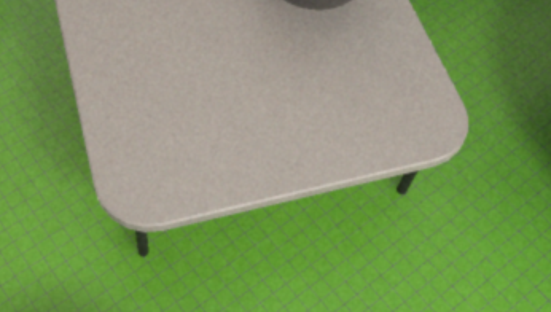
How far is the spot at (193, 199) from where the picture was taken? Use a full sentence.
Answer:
Looking through the camera, the spot at (193, 199) is about 374 millimeters away.
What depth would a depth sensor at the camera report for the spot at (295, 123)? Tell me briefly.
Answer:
The depth at the spot at (295, 123) is 399 millimeters.
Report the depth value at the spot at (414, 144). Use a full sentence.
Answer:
The distance between the camera and the spot at (414, 144) comes out to 401 millimeters.
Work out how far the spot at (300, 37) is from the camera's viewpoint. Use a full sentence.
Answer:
The spot at (300, 37) lies at roughly 424 millimeters from the camera.
